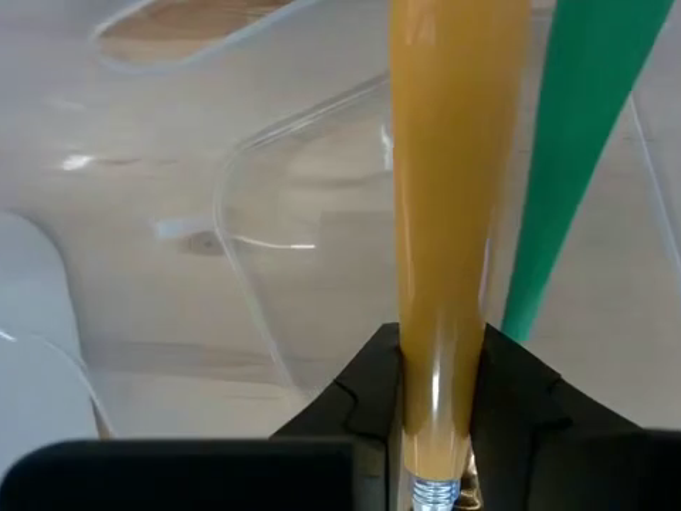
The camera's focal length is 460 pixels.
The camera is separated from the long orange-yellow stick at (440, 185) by 6.8 cm.
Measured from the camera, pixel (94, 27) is 14.7 cm away.
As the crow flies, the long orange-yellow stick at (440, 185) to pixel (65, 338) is 15.9 cm.
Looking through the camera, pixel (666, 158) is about 10.8 cm away.
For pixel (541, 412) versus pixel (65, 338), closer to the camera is pixel (541, 412).
